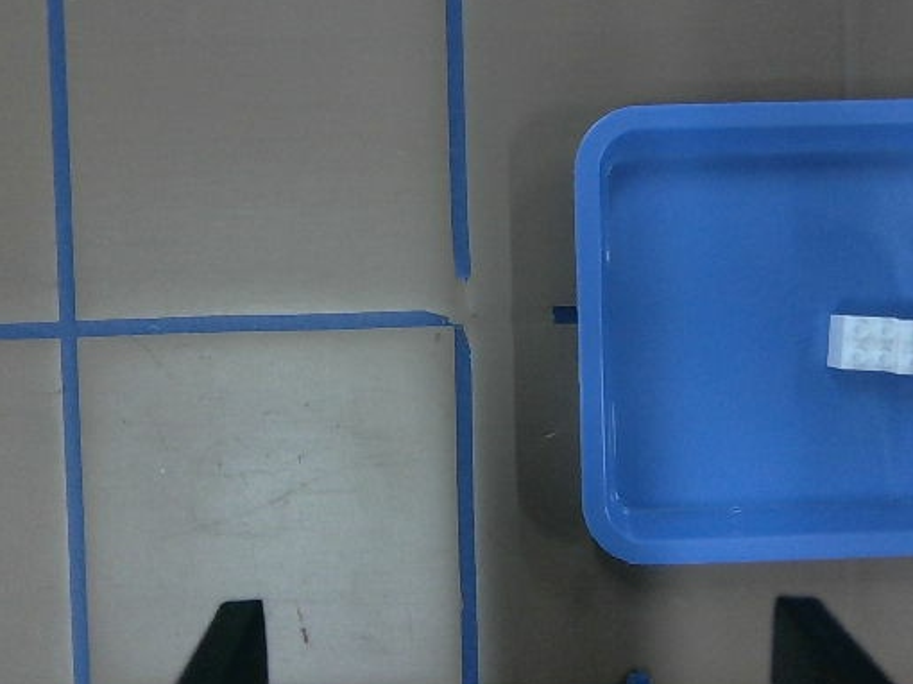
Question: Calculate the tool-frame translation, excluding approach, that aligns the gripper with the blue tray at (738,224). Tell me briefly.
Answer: Go 155 millimeters right and 69 millimeters up.

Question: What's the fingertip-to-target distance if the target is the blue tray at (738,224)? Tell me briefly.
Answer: About 396 millimeters.

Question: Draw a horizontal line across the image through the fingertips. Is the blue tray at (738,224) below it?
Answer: No.

